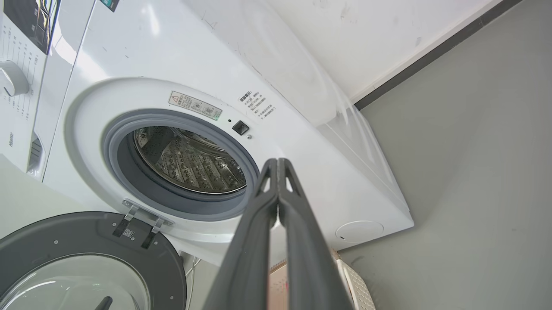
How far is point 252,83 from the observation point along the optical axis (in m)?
0.287

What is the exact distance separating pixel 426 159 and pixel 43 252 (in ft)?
3.115

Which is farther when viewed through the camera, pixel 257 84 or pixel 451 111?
pixel 451 111

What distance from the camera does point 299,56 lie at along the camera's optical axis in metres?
0.549

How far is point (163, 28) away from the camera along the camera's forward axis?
250 millimetres

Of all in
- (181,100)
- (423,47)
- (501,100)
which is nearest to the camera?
(181,100)

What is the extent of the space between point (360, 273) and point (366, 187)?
284 mm

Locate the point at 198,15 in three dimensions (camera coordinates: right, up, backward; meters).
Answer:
(-0.087, 0.158, -0.241)

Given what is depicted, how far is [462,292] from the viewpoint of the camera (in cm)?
38.1

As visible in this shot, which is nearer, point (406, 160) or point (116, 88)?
point (116, 88)

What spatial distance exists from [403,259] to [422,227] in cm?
9.1

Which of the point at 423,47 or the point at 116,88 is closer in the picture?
the point at 116,88

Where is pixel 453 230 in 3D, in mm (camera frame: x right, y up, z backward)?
(394, -173, -450)

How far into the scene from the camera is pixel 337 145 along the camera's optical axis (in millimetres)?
369

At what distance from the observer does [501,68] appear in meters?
0.568

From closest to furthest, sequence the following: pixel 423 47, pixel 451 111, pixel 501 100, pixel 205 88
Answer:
pixel 205 88 < pixel 501 100 < pixel 451 111 < pixel 423 47

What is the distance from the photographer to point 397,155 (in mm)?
673

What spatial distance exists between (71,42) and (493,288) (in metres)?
0.777

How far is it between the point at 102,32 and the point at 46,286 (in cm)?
48.8

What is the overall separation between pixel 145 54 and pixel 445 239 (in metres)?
0.659

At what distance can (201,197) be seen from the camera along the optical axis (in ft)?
2.048

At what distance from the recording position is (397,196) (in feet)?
1.686

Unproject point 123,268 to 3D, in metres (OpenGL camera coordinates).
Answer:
(-0.368, -0.285, -0.503)
